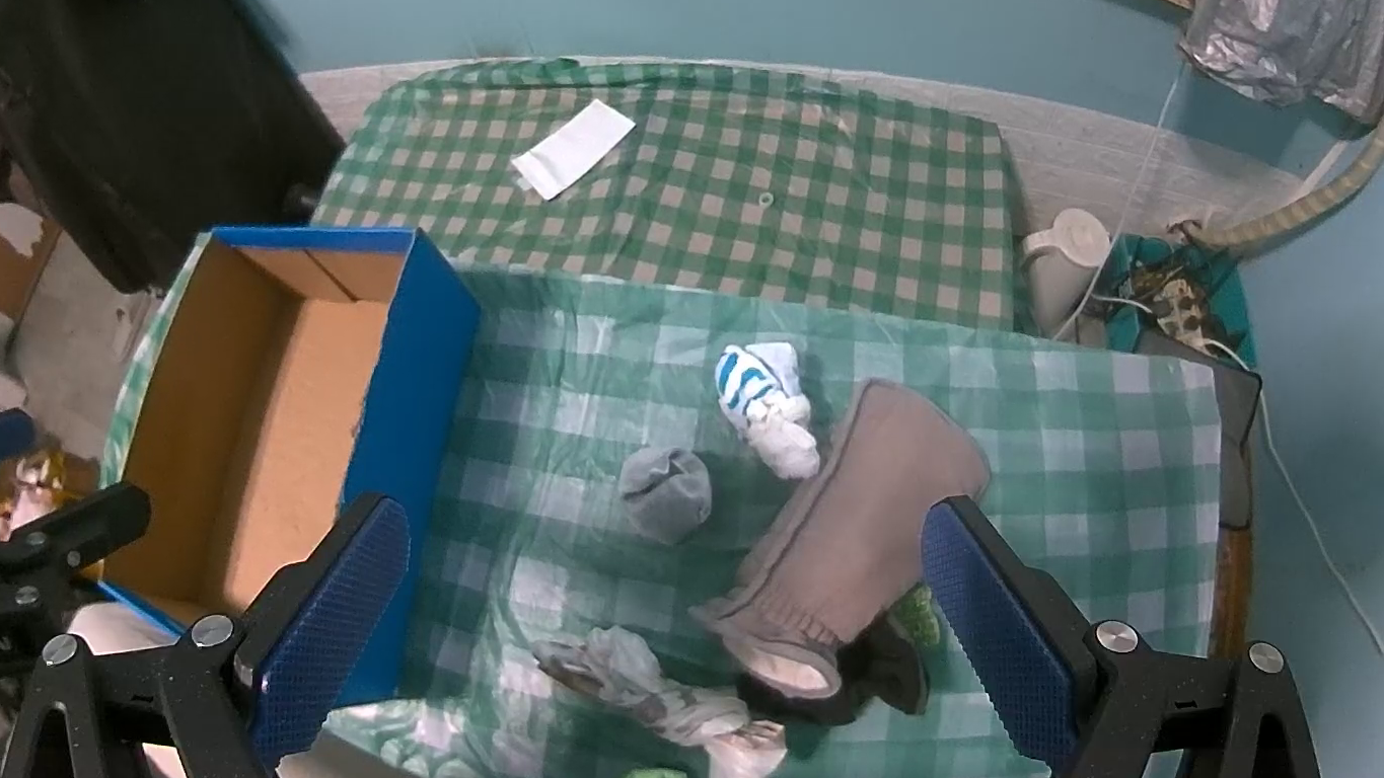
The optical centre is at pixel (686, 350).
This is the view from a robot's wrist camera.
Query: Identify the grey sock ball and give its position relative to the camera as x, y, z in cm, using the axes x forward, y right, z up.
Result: (35.2, 0.2, -9.5)
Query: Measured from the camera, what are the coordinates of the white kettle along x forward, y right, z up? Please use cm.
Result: (91.8, 70.6, 9.9)
